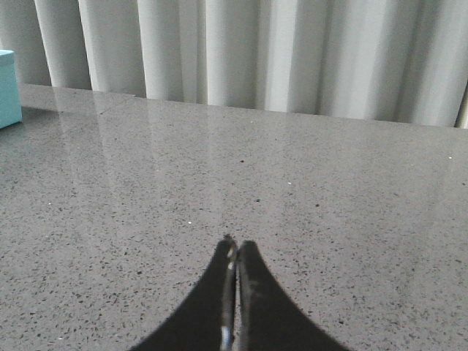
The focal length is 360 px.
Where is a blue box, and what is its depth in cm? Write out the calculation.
Location: (8, 87)
Opposite edges: (11, 50), (11, 124)
Apparent size = 124 - 50 = 74 px
Physical size ≈ 10.7 cm
Depth = focal length * physical size / apparent size = 360 * 10.7 / 74 = 52.1 cm
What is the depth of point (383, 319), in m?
0.241
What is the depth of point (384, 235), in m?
0.322
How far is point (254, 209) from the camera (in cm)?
35.5
